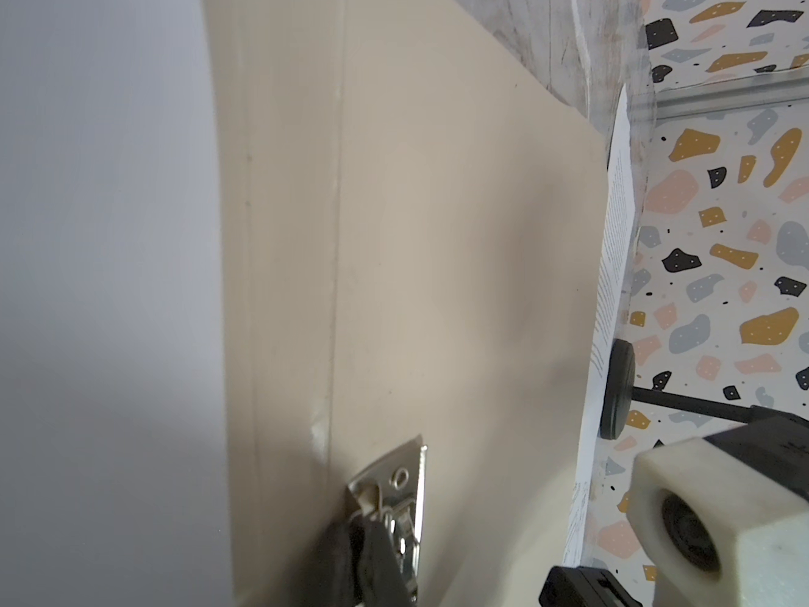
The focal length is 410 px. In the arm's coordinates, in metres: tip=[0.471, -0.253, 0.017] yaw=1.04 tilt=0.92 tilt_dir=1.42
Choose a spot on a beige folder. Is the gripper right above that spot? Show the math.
Beige folder: pixel (414, 180)
Where the gripper would land: (349, 546)
Gap right in the picture ≈ 0.021 m
Gap up in the picture ≈ 0.079 m
Picture right, in the arm's axes = (cos(yaw), sin(yaw)) = (cos(1.04), sin(1.04)) = (0.506, 0.862)
Picture up, in the arm's axes = (-sin(yaw), cos(yaw)) = (-0.862, 0.506)
Move = gap right · picture right + gap up · picture up = 0.021 · (0.506, 0.862) + 0.079 · (-0.862, 0.506) = (-0.057, 0.058) m
Goal = tip + move = (0.471, -0.253) + (-0.057, 0.058) = (0.414, -0.195) m
Distance to move = √((-0.057)² + 0.058²) = 0.081 m
Lined up (within 0.02 m)? 0.081 ≥ 0.02, so no
